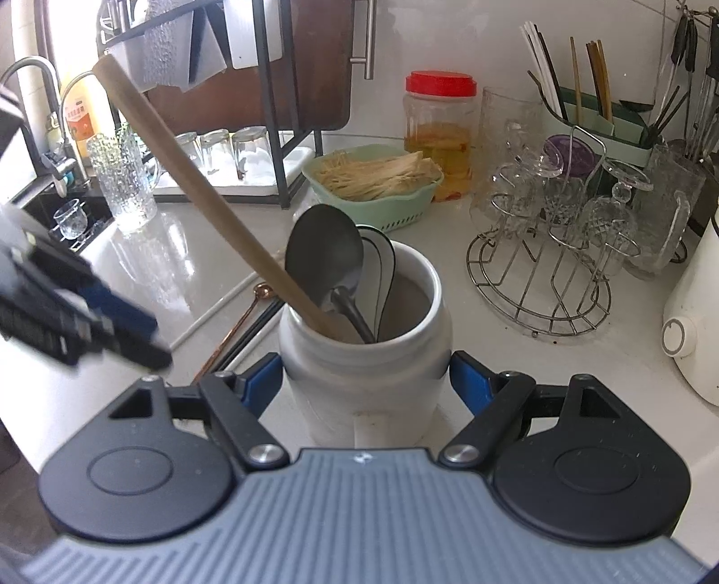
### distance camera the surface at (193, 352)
10.3 in

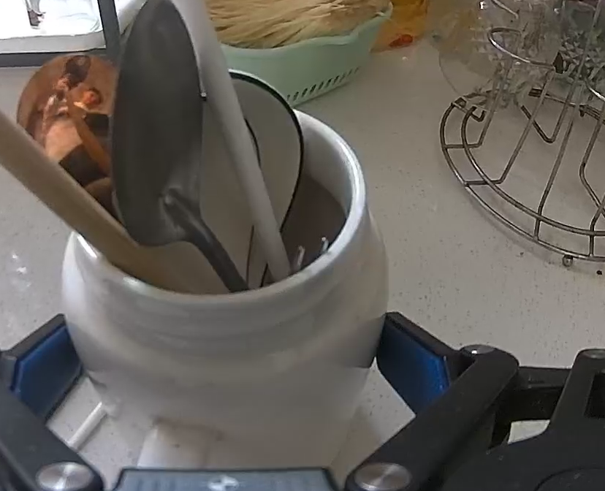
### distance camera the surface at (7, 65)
14.8 in

